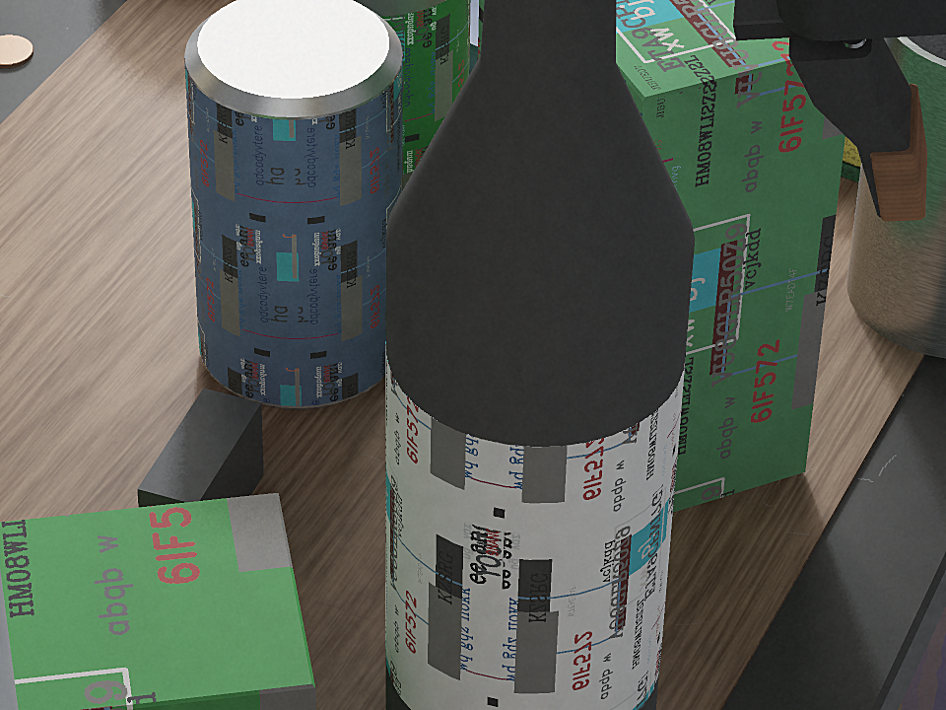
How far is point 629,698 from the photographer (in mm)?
831

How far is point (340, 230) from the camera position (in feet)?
3.100

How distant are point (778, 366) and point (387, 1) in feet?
0.616

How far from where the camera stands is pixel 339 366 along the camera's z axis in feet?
3.213

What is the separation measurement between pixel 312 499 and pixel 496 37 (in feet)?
0.915

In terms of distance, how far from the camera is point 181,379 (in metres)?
1.003

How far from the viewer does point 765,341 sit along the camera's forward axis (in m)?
0.928

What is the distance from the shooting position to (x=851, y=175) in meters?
1.089

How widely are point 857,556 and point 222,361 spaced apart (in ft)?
0.690

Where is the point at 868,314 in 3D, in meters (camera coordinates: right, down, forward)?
(0.131, -0.014, 1.028)

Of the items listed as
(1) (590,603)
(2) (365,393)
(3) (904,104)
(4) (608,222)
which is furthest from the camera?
(2) (365,393)

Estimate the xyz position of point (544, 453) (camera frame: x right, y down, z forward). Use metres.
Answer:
(0.017, 0.024, 0.758)

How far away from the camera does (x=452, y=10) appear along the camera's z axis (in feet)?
3.395

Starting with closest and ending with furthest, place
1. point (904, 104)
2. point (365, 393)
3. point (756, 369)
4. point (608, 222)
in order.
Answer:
point (904, 104)
point (608, 222)
point (756, 369)
point (365, 393)

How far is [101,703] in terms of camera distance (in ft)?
2.634

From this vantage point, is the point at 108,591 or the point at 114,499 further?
the point at 114,499

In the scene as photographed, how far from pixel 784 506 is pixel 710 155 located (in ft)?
0.463

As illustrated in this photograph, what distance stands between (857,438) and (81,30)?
0.351m

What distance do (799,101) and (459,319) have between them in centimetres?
17.7

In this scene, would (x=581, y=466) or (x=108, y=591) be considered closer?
(x=581, y=466)

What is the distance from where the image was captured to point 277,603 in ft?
2.730

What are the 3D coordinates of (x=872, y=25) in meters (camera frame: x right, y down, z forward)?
(0.083, -0.068, 0.642)
